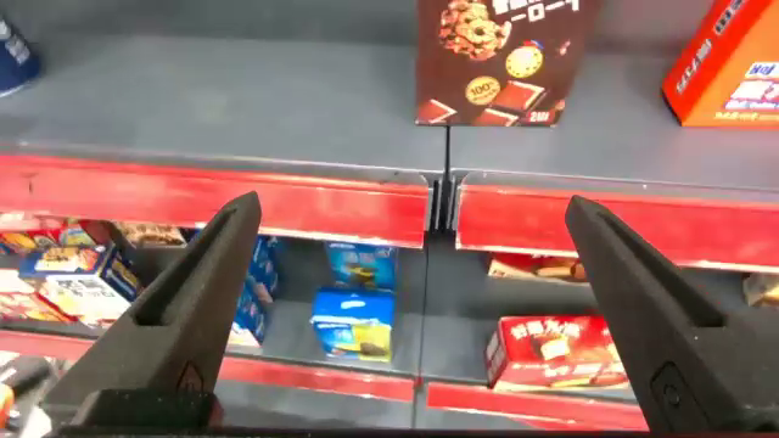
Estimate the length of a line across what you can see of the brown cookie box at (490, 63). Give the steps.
Physical size ≈ 8.8 cm
Edge pixels: (416, 63), (579, 63)
Size in the image = 579 - 416 = 163 px
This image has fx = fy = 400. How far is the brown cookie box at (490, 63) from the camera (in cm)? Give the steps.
Distance from the camera = focal length * physical size / size in the image = 400 * 8.8 / 163 = 21.6 cm
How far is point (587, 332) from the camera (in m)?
0.465
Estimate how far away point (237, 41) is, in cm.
33.4
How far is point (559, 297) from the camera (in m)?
0.608
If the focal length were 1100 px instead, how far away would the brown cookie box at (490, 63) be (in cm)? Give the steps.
Distance from the camera = focal length * physical size / size in the image = 1100 * 8.8 / 163 = 59.4 cm
